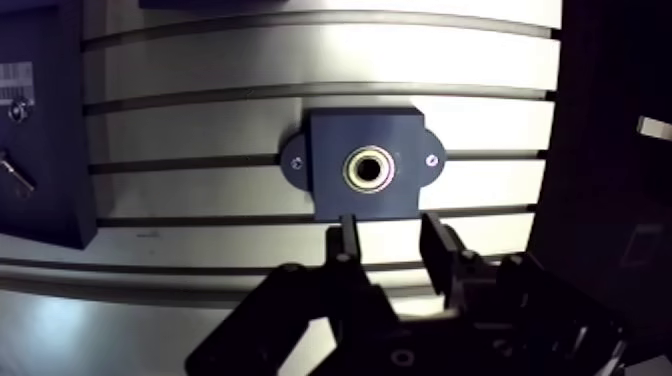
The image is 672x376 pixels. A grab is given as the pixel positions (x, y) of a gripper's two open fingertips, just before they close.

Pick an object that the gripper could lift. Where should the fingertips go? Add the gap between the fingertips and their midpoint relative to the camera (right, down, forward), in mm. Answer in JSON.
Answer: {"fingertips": [[349, 96], [350, 215]], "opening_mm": 90, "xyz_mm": [20, -23, 271]}

